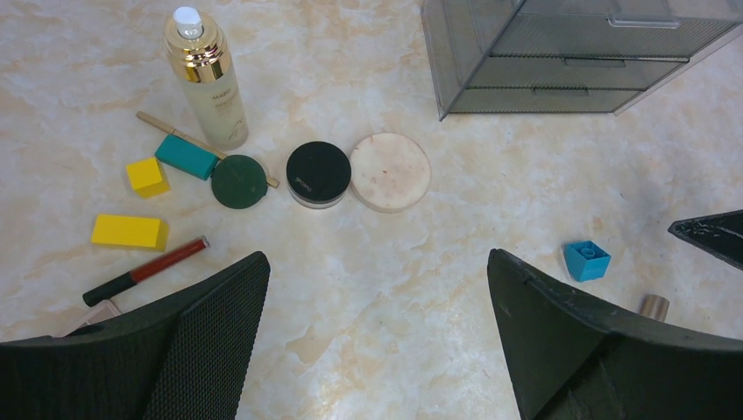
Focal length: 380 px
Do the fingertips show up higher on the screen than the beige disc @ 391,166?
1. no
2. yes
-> 1.
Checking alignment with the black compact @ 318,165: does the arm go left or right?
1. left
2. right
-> 1.
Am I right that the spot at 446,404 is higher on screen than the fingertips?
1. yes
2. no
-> 2.
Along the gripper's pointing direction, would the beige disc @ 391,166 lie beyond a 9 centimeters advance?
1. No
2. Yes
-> 2.
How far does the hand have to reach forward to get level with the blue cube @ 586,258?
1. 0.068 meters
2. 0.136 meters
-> 2.
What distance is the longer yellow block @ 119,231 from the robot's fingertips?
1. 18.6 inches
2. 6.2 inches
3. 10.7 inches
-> 3.
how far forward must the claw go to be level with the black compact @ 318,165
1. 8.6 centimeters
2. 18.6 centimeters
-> 2.
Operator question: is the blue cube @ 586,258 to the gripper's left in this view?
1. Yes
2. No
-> 2.
